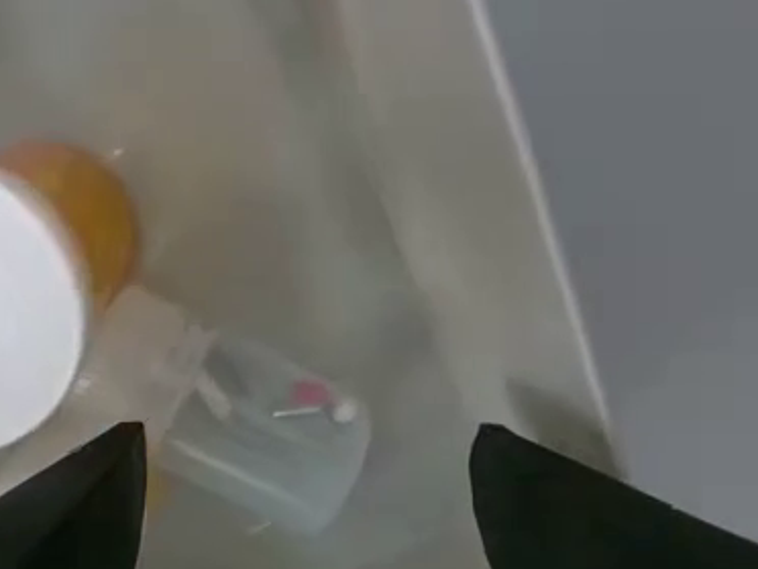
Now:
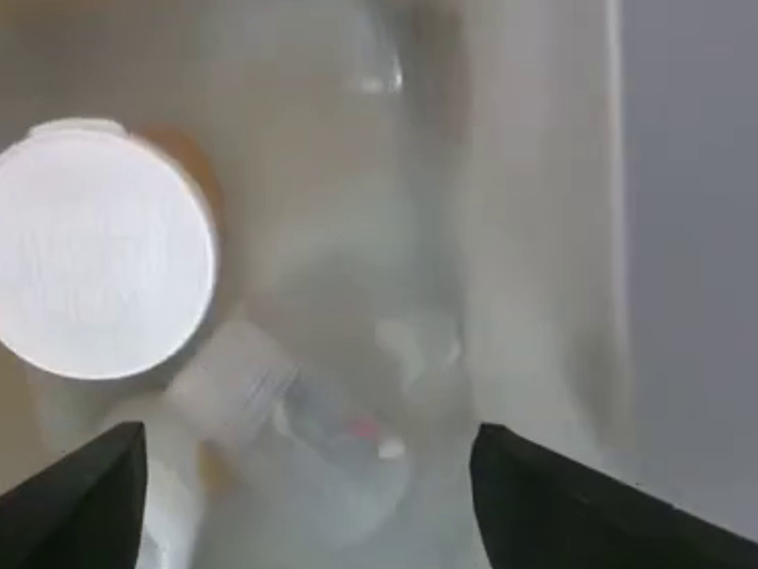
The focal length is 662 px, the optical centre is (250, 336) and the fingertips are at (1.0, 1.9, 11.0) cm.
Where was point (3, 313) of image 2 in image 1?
out of view
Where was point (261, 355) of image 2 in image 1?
[163, 327]
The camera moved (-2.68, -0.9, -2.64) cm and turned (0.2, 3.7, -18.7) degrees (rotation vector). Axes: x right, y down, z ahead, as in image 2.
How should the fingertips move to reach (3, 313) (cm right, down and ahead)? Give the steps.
Same point in image 1: out of view, so can't triangulate
Depth ≈ 12.6 cm
Right of the camera = (x − centre x) × depth ÷ focal length = (3 − 250) × 12.6 ÷ 662 = -4.7 cm
Down from the camera = (y − centre y) × depth ÷ focal length = (313 − 336) × 12.6 ÷ 662 = -0.4 cm
From the fingertips = (right, down, depth) − fingertips = (-4.7, -0.4, 12.6) − (1.0, 1.9, 11.0) = (-5.7, -2.3, 1.6) cm
Is that point where the fingertips would close? no
